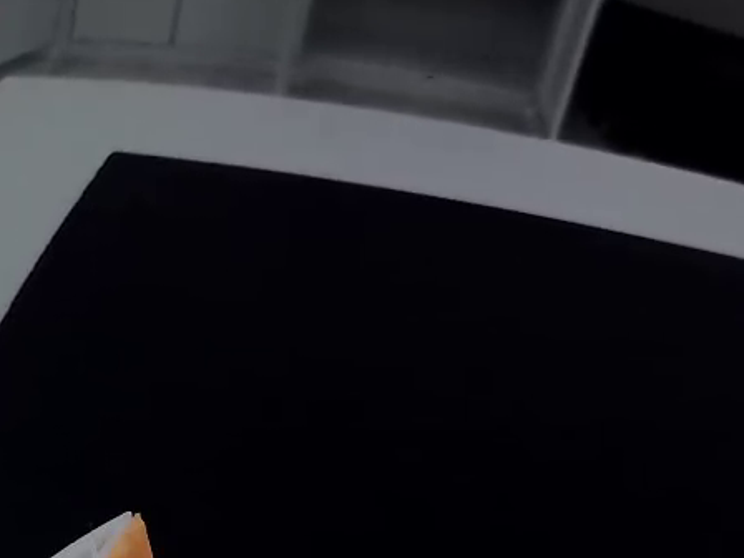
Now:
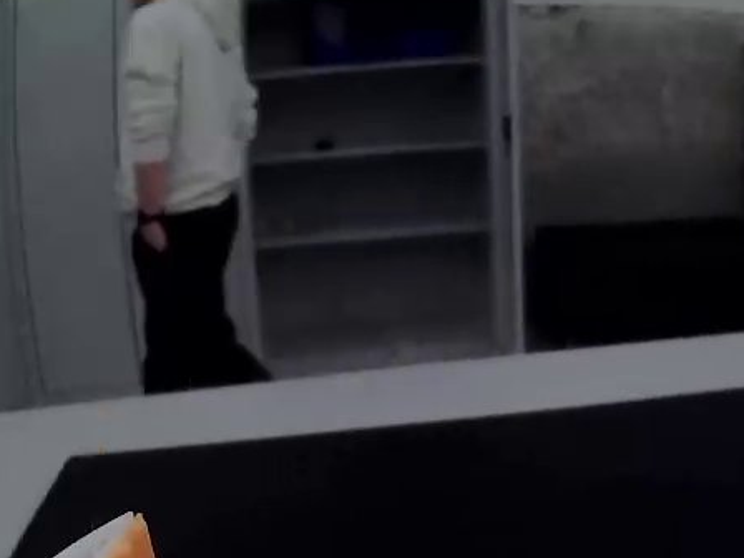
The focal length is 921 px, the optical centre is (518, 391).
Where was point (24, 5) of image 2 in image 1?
out of view
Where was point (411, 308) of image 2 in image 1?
[460, 36]
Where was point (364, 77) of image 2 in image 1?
out of view
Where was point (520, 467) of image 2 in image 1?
[628, 303]
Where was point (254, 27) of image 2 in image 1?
out of view
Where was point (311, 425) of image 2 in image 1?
[393, 174]
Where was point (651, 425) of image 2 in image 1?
out of view
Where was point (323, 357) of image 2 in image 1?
[358, 60]
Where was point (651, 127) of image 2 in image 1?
out of view
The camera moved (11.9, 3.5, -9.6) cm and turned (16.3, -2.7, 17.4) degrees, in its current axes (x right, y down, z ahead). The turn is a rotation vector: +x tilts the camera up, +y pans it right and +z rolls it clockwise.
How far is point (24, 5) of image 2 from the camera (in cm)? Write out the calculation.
Match in image 1: out of view, so can't triangulate
Depth ≈ 289.0 cm
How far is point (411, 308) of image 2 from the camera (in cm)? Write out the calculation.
Match in image 1: (460, 36)
Lens distortion: too large to triangulate
Depth ≈ 396.2 cm
